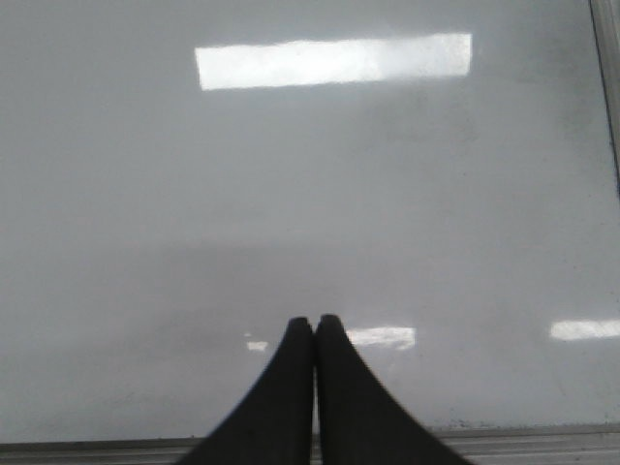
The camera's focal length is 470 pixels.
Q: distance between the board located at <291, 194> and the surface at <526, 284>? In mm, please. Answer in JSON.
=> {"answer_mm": 101}
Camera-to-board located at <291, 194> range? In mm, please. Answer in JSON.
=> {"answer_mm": 196}
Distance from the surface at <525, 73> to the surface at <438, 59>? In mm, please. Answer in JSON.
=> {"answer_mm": 38}
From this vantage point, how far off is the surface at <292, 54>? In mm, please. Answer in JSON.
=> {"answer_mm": 207}
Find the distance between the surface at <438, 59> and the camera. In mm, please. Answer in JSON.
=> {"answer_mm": 207}
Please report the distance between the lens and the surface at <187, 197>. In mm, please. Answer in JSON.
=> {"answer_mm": 195}
